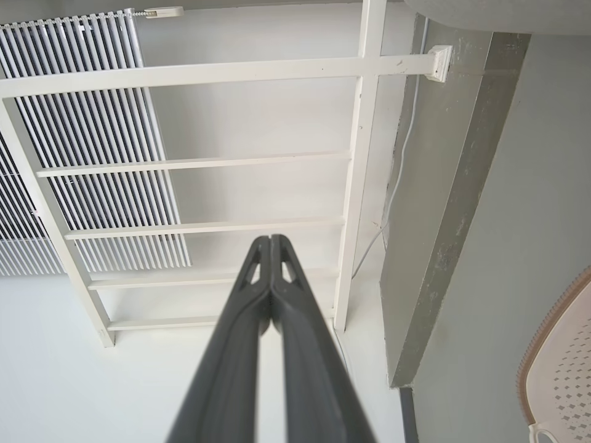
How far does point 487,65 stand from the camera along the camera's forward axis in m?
0.580

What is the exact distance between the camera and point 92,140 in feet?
2.238

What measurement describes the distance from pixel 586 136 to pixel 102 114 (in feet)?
2.902

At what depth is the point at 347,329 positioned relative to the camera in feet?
3.560

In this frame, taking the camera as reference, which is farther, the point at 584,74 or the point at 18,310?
the point at 18,310

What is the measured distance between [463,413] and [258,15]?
1033 mm

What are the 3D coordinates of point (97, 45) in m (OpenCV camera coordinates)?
(-0.420, -0.378, 0.589)

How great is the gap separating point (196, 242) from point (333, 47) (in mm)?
694

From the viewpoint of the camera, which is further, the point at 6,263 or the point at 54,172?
the point at 6,263

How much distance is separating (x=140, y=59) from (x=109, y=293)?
2.579 feet

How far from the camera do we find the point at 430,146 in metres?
0.671

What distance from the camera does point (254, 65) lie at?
1.914 ft

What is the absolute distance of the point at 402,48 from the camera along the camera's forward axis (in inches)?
26.90

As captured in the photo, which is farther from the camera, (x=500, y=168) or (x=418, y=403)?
(x=418, y=403)

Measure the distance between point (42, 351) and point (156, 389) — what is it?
413mm

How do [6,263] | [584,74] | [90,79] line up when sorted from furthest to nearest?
[6,263], [90,79], [584,74]

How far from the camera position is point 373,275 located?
3.657 ft

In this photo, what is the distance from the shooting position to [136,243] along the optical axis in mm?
874

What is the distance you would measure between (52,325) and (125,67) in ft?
2.971

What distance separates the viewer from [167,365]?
3.151 feet

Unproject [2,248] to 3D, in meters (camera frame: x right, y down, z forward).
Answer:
(-0.967, 0.090, 0.876)

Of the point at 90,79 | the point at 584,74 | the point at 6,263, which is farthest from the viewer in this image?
the point at 6,263

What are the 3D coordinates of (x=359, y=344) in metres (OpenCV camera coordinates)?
(0.217, 0.425, 1.072)
